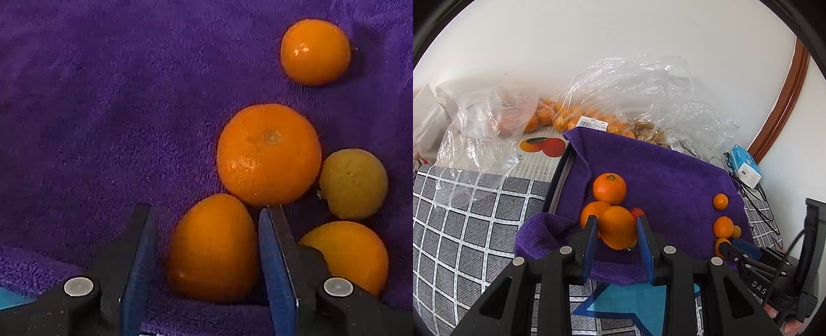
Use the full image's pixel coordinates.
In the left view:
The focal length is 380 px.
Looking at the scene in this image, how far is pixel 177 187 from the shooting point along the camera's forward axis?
15.7 centimetres

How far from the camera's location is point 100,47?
0.650 ft

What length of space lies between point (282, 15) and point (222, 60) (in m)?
0.047

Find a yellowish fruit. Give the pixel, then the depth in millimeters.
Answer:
(352, 182), 129 millimeters

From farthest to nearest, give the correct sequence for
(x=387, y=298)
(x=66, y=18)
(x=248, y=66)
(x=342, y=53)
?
(x=66, y=18) → (x=248, y=66) → (x=342, y=53) → (x=387, y=298)

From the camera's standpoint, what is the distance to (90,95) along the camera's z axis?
183 mm

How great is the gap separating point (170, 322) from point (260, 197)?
0.183 feet

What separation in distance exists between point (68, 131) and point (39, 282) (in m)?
0.083

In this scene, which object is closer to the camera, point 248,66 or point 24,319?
point 24,319

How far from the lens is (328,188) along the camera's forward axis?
134 mm

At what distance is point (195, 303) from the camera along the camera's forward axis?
109mm

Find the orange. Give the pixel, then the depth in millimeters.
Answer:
(213, 249), 116 millimeters

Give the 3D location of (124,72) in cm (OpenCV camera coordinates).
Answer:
(-4.2, -4.8, 18.7)

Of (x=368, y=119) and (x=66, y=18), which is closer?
(x=368, y=119)

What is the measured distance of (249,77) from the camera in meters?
0.180

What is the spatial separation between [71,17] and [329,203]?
0.185m

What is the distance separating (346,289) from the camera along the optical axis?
0.078 metres

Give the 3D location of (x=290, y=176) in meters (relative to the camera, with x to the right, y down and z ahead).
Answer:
(0.030, 0.003, 0.133)

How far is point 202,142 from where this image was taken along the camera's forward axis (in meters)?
0.165
